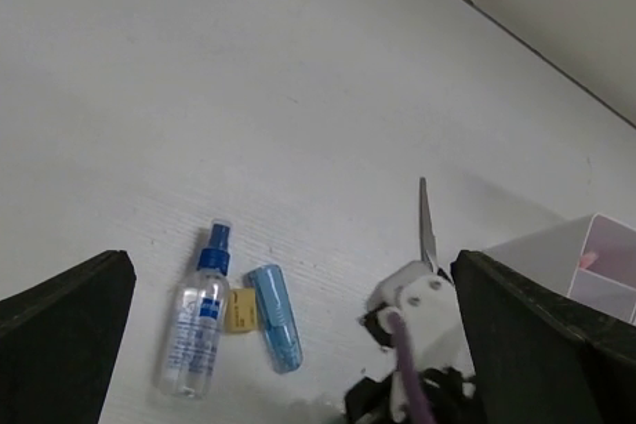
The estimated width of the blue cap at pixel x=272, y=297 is 2.7 cm.
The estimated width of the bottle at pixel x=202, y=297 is 3.6 cm.
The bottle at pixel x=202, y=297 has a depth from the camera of 38.0 cm.
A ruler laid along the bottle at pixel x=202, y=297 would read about 12.7 cm.
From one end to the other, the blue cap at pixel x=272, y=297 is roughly 8.4 cm.
